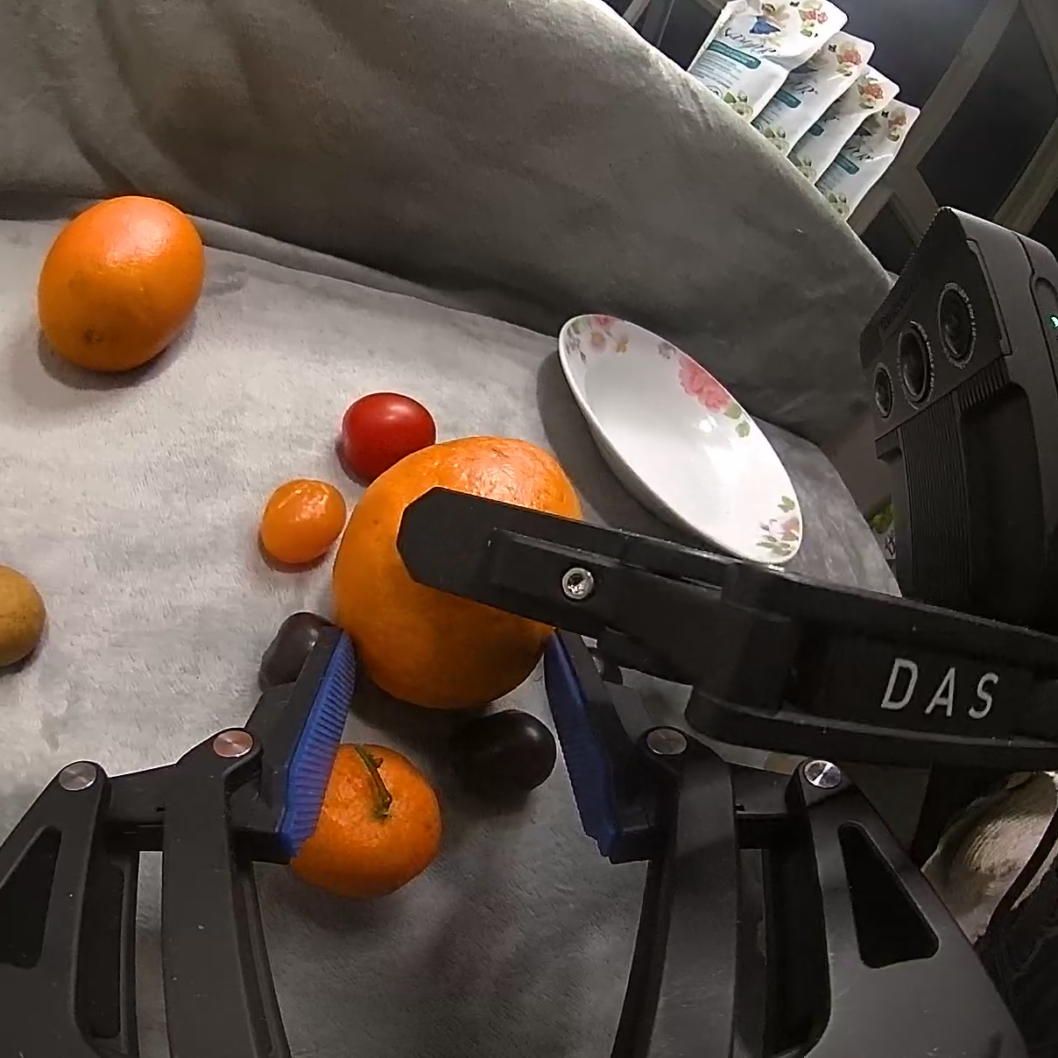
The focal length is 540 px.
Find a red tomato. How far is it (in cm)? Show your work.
Location: (387, 433)
Opposite edges: (339, 457), (423, 404)
Size in the image = √((423 − 339)² + (457 − 404)²) = 99 px
Physical size ≈ 3.4 cm
Distance from the camera = focal length × physical size / size in the image = 540 × 3.4 / 99 = 18.5 cm
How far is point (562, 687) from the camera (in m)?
0.103
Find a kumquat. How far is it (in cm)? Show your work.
Location: (304, 520)
Opposite edges: (292, 565), (313, 479)
Size in the image = √((313 − 292)² + (565 − 479)²) = 89 px
Physical size ≈ 2.6 cm
Distance from the camera = focal length × physical size / size in the image = 540 × 2.6 / 89 = 15.8 cm
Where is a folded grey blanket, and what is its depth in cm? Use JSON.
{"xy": [372, 95], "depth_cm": 19.4}
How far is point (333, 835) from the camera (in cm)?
9.0
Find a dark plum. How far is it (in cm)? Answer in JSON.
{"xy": [505, 748], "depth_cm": 12.8}
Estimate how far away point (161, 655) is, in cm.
12.2
